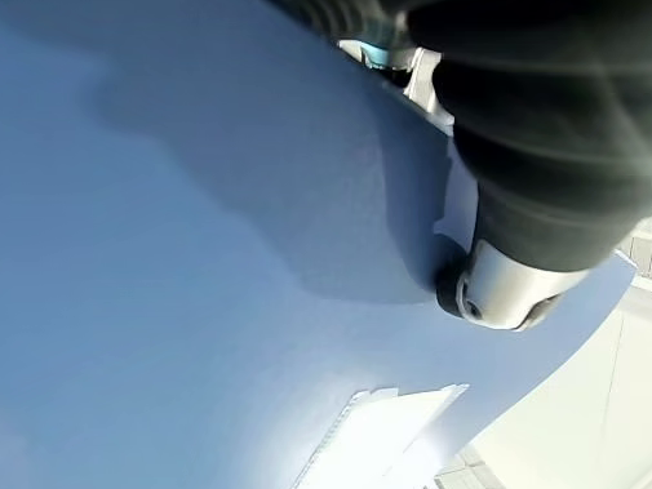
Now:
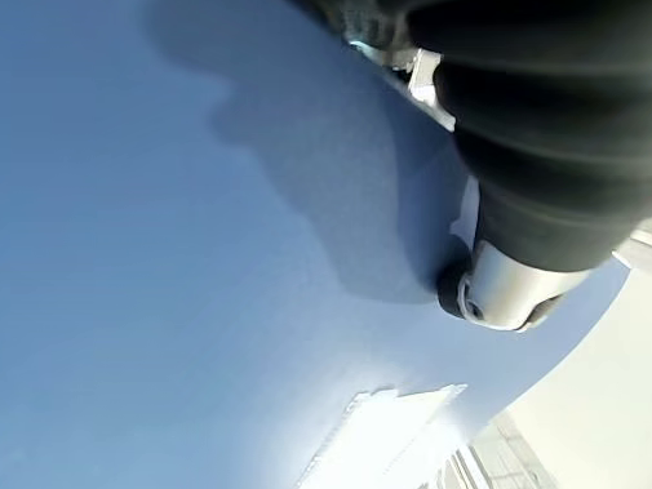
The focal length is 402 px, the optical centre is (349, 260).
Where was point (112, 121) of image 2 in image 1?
out of view
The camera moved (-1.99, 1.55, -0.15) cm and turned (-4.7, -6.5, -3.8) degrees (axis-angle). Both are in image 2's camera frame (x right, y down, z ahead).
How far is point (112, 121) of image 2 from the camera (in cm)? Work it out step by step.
In image 1: out of view, so can't triangulate
Depth ≈ 7.0 cm
